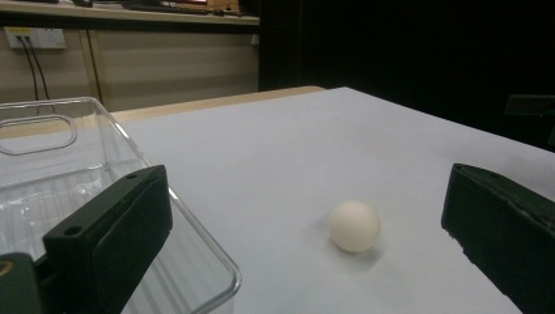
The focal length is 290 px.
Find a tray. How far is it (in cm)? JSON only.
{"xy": [68, 149], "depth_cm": 27.6}
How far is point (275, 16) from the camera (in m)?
1.383
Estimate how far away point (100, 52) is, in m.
1.332
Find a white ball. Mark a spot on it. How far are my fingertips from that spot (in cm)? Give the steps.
Where the fingertips would meet: at (301, 176), depth ≈ 11.4 cm
White ball: at (355, 225), depth ≈ 20.9 cm
Ahead = object depth − fingertip depth = 20.9 − 11.4 = 9.5 cm
Right of the fingertips ≈ 4.8 cm
Down from the fingertips ≈ 4.3 cm
Distance = √(ahead² + right² + down²) = √(9.5² + 4.8² + 4.3²) = 11.5 cm
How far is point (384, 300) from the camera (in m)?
0.193
